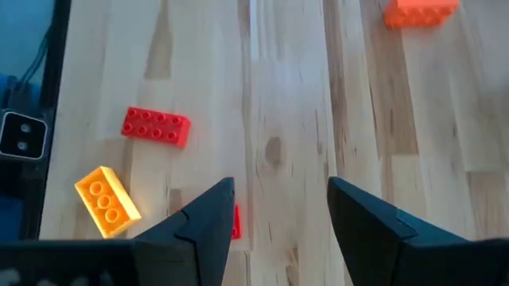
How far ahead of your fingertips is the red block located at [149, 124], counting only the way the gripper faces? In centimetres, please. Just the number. 15.9
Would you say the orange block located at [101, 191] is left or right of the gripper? left
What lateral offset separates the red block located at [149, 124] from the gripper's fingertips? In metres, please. left by 0.125
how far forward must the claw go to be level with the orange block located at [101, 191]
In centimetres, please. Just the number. 12.4
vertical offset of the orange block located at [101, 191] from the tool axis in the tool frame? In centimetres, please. down by 7.7
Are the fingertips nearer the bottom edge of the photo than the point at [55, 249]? no
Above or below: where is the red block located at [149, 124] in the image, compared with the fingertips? above
